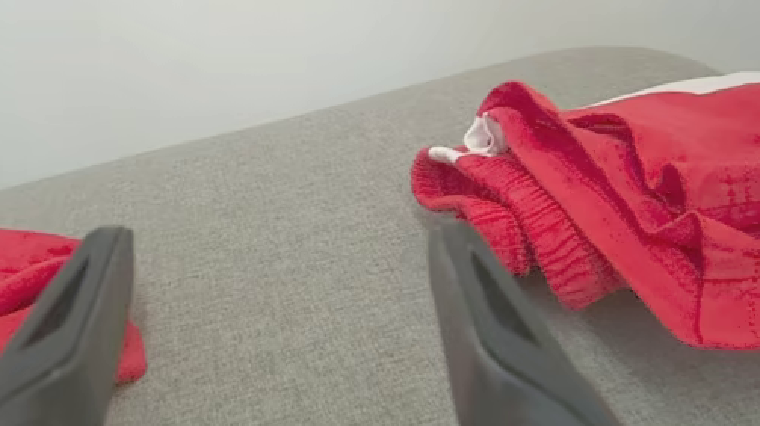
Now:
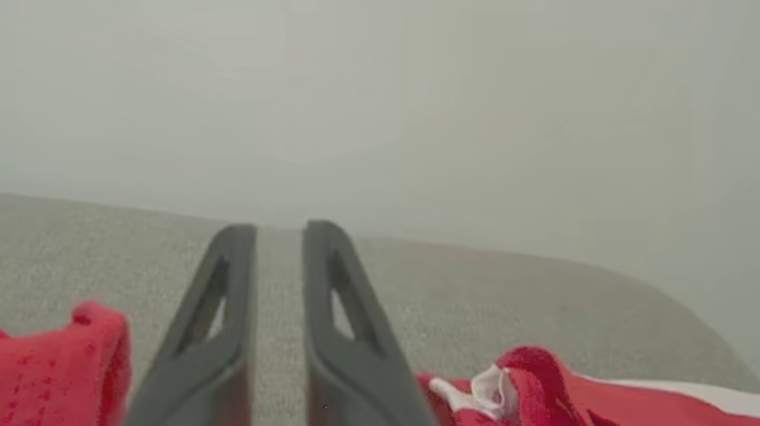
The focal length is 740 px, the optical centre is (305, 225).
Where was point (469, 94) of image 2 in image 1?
out of view
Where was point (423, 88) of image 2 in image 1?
out of view
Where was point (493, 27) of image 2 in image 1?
out of view
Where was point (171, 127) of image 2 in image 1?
[148, 85]
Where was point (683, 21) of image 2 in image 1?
out of view
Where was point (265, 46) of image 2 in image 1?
out of view
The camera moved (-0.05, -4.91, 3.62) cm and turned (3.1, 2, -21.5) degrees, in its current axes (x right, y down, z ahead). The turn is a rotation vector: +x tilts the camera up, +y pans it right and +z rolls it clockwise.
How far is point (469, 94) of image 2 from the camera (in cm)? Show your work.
Match in image 1: out of view, so can't triangulate
Depth ≈ 55.6 cm
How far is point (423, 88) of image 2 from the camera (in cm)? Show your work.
Match in image 1: out of view, so can't triangulate
Depth ≈ 55.2 cm
